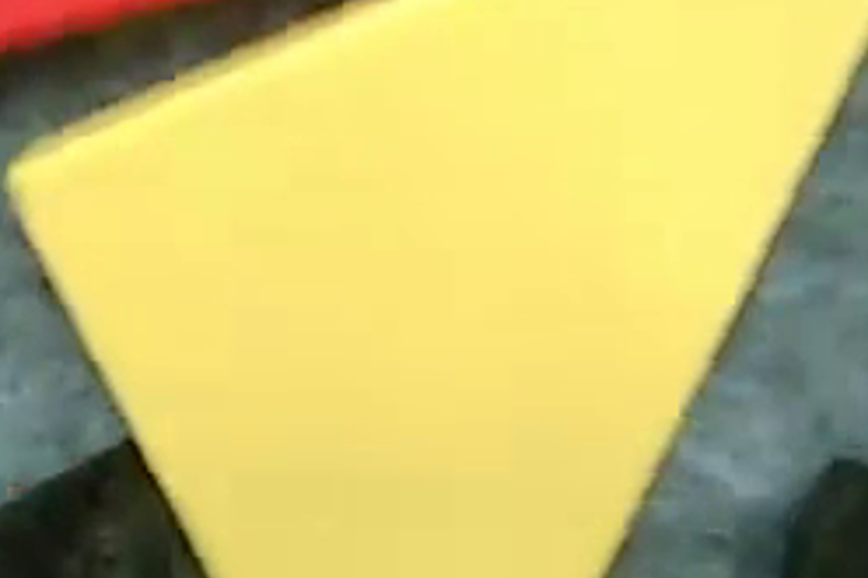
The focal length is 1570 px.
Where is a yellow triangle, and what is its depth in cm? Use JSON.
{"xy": [407, 271], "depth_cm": 10.4}
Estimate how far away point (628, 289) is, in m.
0.104
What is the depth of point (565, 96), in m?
0.101
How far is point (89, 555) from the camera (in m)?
0.106
